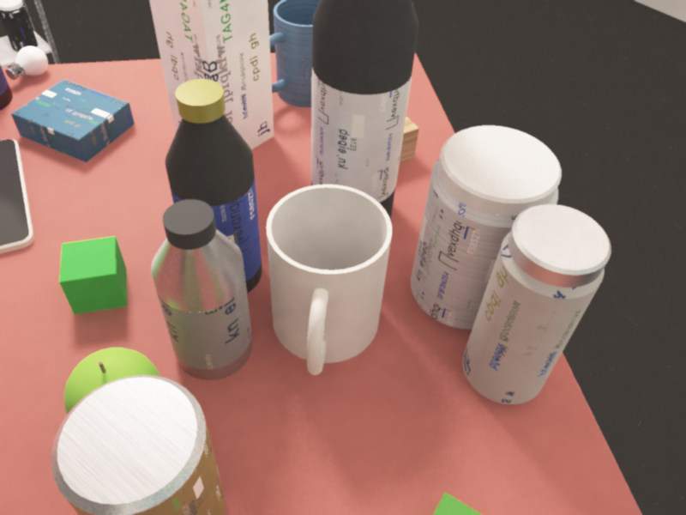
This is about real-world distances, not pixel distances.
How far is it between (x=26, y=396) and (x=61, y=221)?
0.580ft

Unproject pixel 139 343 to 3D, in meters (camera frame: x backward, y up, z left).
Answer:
(-0.466, -0.066, 0.155)

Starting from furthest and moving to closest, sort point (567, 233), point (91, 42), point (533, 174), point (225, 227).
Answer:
point (91, 42) → point (225, 227) → point (533, 174) → point (567, 233)

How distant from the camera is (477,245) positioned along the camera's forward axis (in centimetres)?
41.3

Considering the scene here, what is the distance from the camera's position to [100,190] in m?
0.577

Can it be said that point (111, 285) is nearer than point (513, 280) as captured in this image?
No

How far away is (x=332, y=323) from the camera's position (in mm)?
424

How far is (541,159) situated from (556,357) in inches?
5.23

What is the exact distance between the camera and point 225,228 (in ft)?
1.440

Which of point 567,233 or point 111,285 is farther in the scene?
point 111,285

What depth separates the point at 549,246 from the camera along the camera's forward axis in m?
0.347

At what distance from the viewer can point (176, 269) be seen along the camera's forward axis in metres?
0.372

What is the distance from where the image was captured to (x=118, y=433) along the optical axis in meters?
0.301

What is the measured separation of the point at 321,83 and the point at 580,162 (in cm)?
186.7

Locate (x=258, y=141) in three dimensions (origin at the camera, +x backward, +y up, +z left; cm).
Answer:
(-62.8, 11.9, 8.7)

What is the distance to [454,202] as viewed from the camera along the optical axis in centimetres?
40.6

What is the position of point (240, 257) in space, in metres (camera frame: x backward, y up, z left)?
(-0.398, 0.000, 0.067)

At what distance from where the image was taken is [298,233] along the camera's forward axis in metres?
0.464

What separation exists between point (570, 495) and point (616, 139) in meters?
2.072

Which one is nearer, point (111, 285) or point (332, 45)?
point (332, 45)

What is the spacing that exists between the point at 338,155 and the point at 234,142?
10.1 centimetres

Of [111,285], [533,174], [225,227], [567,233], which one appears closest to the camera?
[567,233]

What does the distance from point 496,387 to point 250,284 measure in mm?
208
